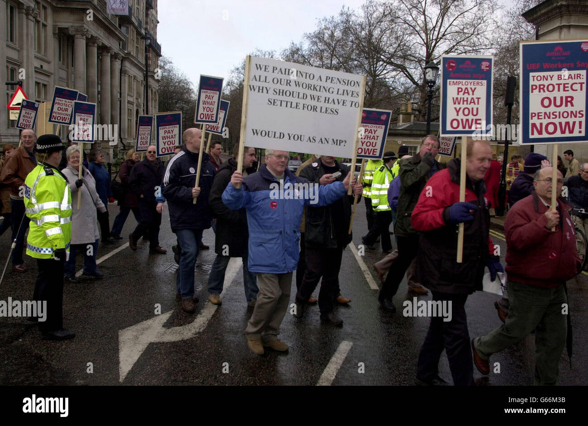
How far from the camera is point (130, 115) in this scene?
68.0 meters

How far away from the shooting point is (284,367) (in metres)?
4.43

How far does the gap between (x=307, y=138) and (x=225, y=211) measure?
1.60 metres

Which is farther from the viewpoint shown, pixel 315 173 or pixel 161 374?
pixel 315 173

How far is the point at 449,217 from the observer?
3.68m

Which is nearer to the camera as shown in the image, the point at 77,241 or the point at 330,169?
the point at 330,169

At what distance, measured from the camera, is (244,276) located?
623cm

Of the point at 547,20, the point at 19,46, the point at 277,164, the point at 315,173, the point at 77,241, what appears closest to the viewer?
the point at 277,164

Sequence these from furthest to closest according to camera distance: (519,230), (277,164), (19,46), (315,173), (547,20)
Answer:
(19,46) → (547,20) → (315,173) → (277,164) → (519,230)

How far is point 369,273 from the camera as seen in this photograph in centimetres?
804

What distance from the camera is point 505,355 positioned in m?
4.84

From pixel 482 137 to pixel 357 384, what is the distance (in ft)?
7.93

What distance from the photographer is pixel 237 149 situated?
9922 millimetres

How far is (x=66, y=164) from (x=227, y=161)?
232cm

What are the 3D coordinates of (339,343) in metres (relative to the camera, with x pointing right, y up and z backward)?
(0.45, -1.29, -5.01)

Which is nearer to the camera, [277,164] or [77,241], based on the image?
[277,164]

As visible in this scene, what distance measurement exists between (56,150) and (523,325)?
4551mm

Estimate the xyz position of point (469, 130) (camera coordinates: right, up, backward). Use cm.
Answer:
(145, 68, -420)

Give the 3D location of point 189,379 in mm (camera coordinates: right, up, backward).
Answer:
(-855, -1358, -4137)

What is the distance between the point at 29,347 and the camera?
4762 millimetres

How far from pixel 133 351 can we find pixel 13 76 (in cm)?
3367

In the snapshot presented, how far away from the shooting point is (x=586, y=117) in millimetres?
4191

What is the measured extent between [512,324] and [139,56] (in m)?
78.9
